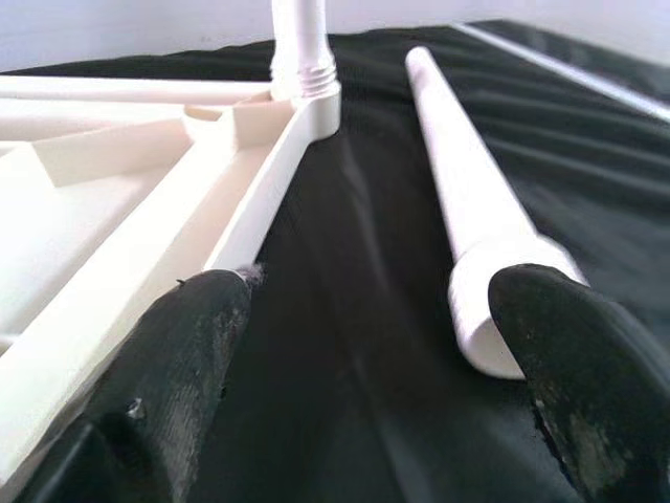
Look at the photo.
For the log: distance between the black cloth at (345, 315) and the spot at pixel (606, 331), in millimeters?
Roughly 119 millimeters.
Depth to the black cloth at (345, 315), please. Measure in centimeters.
17.7 centimeters from the camera.
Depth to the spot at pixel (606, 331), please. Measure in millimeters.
I'd estimate 65 millimeters.
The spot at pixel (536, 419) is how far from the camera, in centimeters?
The spot at pixel (536, 419) sits about 13.3 centimeters away.
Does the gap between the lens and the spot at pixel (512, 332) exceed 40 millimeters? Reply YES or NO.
YES.
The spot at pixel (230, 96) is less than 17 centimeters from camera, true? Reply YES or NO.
NO.
